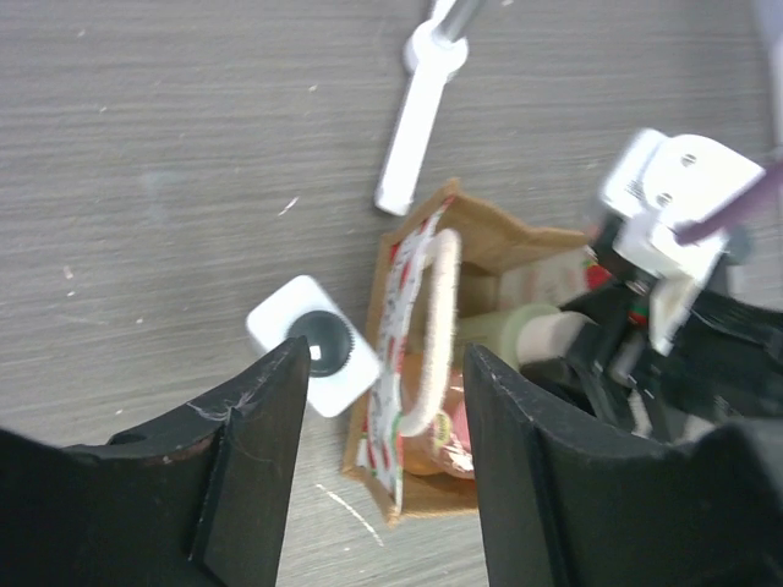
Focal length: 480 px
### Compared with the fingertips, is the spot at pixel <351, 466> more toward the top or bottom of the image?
The spot at pixel <351, 466> is nearer the bottom of the image than the fingertips.

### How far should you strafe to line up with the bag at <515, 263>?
About 110 mm right, I think.

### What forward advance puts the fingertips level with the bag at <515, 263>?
Around 208 mm forward.

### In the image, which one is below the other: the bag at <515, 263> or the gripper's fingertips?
The gripper's fingertips appear below the bag at <515, 263> in the image.

